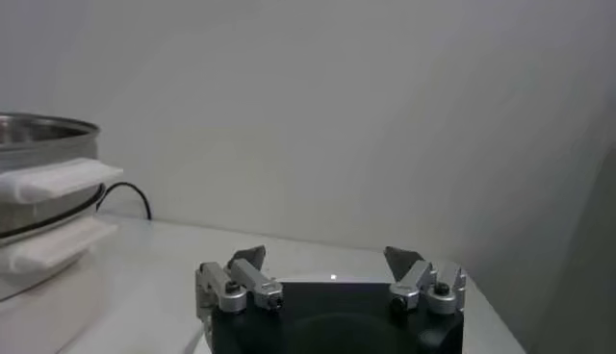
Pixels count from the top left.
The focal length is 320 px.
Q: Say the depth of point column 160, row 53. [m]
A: 0.595 m
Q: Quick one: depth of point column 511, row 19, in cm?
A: 47.0 cm
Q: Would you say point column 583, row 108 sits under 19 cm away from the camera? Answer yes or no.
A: no
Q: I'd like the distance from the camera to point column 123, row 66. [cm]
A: 61.5 cm
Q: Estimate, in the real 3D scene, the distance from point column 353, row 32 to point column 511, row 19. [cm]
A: 23.5 cm
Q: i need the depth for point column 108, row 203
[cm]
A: 62.8 cm
